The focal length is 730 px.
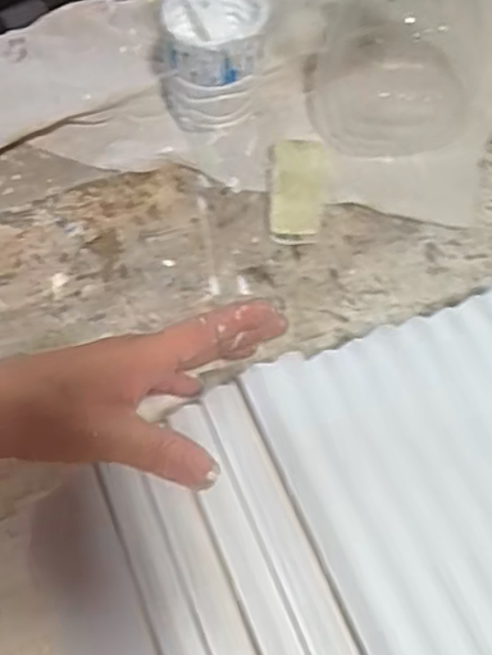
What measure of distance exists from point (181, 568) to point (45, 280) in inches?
7.97

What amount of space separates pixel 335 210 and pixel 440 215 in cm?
6.7

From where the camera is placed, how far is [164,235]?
465mm

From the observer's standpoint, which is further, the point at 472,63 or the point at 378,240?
the point at 472,63

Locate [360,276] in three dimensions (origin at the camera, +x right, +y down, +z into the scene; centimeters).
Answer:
(6.9, -3.3, 45.4)

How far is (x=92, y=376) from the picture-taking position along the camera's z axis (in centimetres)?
31.7

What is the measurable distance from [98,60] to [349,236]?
0.233 meters

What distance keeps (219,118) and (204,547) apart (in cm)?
28.6

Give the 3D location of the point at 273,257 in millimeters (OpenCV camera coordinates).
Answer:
(16, -45, 459)

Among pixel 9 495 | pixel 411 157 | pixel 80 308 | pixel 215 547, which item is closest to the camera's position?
pixel 215 547

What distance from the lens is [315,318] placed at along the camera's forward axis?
1.453 feet

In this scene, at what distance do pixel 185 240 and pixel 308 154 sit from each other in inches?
3.83

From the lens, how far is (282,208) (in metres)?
0.456

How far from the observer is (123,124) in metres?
0.504

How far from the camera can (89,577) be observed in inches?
14.85

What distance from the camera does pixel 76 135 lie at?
502mm

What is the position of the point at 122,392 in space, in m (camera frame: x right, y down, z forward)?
(-0.055, 0.028, 0.319)

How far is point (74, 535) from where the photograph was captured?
0.384 metres

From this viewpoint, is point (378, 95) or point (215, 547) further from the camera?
point (378, 95)

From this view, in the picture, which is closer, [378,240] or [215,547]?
[215,547]

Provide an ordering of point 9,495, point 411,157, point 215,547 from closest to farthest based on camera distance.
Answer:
point 215,547
point 9,495
point 411,157

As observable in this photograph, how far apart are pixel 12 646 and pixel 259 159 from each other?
1.056ft

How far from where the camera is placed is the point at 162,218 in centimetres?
47.1
